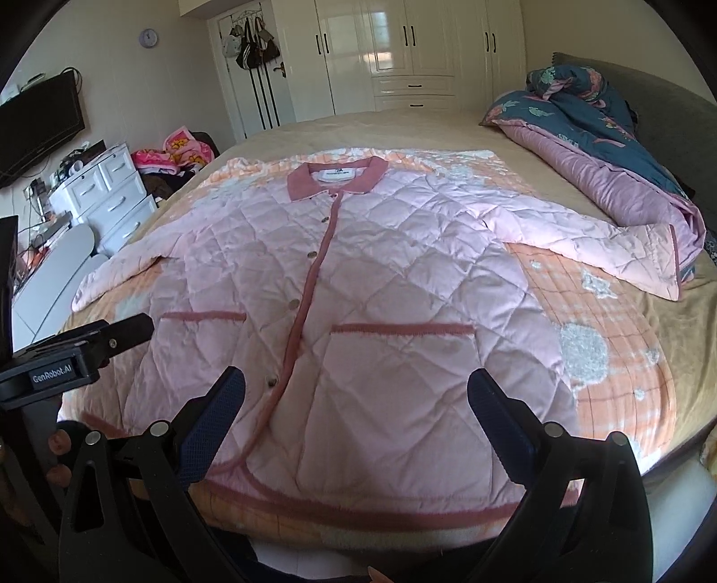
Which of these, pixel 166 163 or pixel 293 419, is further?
pixel 166 163

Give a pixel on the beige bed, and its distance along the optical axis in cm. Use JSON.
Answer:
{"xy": [403, 130], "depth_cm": 101.5}

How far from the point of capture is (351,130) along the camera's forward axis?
3.606ft

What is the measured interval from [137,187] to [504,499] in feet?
6.564

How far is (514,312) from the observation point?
0.249m

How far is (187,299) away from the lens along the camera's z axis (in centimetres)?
34.0

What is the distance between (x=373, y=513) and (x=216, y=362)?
21.0cm

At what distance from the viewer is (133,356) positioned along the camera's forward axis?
26.8 cm

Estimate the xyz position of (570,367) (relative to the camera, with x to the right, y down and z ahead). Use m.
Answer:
(0.224, 0.076, 0.218)

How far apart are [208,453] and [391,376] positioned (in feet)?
0.583

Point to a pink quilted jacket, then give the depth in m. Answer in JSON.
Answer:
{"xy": [358, 278], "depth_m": 0.336}

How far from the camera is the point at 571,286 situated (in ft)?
0.980

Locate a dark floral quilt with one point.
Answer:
(596, 148)

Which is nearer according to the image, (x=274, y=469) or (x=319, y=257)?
(x=274, y=469)

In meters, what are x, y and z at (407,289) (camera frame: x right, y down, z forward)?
(0.057, -0.006, 0.311)

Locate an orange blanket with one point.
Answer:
[604, 314]

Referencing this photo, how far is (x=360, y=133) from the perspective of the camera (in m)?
1.026

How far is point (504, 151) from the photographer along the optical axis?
2.509ft

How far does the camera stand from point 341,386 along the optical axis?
0.228 meters

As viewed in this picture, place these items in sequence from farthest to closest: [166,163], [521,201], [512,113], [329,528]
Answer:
[166,163], [512,113], [521,201], [329,528]

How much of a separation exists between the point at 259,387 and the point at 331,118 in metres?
1.726
